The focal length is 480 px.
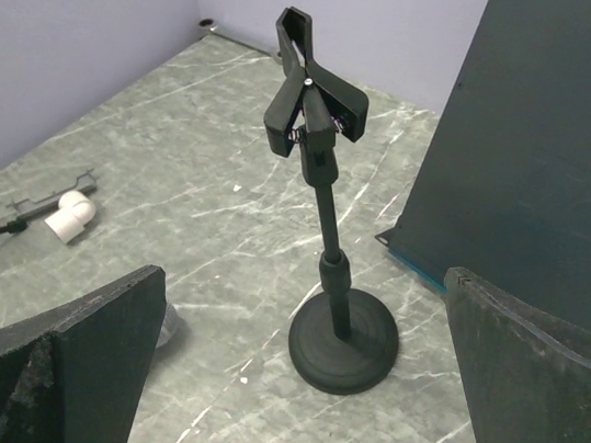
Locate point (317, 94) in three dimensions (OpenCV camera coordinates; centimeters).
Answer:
(1.1, -6.2, 23.0)

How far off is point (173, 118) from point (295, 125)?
545 mm

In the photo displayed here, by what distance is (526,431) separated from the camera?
0.09 metres

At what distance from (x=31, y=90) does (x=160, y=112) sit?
195 mm

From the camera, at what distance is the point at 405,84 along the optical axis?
686 millimetres

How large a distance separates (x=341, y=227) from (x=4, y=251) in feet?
1.40

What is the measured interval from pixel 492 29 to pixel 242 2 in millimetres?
550

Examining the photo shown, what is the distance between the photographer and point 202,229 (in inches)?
23.45

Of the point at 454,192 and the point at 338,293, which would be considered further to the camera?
the point at 454,192

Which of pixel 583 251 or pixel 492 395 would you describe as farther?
pixel 583 251

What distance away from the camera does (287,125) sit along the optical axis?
0.23 metres

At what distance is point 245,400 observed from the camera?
457 millimetres

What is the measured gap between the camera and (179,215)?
2.017ft

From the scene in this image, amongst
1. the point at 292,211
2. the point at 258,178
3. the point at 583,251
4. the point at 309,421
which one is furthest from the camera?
the point at 258,178

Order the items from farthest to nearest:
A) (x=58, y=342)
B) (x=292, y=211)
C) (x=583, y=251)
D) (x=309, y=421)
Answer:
1. (x=292, y=211)
2. (x=309, y=421)
3. (x=583, y=251)
4. (x=58, y=342)

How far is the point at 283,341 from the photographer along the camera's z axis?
1.606ft

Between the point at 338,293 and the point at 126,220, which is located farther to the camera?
the point at 126,220

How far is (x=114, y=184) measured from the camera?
668mm

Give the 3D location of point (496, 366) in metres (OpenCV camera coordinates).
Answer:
(0.044, 0.032, 0.103)

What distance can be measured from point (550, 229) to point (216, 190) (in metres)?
0.41

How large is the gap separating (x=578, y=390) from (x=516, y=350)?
2.2 centimetres

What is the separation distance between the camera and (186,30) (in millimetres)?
908

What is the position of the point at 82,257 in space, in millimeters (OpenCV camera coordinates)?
(-259, 43, 594)
